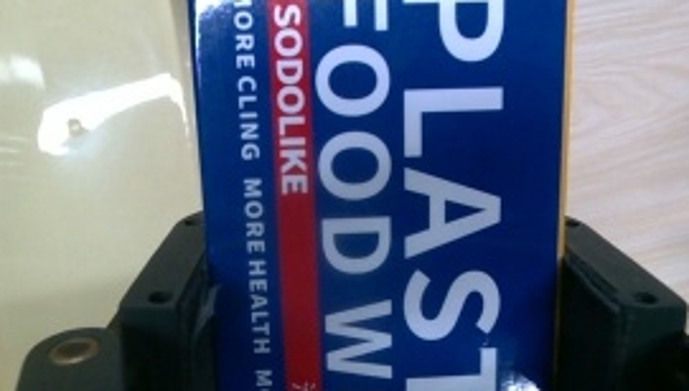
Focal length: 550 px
Query: Range to the surface at (49, 379)?
A: 3.0 centimeters
B: 11.9 centimeters
C: 23.8 centimeters
D: 6.0 centimeters
Result: D
Query: What's the distance between the surface at (491, 138) and the surface at (6, 191)?
A: 30.6 centimeters
B: 45.7 centimeters
C: 68.0 centimeters
D: 101.3 centimeters
Result: A
Query: How far does the surface at (540, 19) sit from the surface at (273, 158)?
A: 7.4 centimeters
B: 4.2 centimeters
Result: B
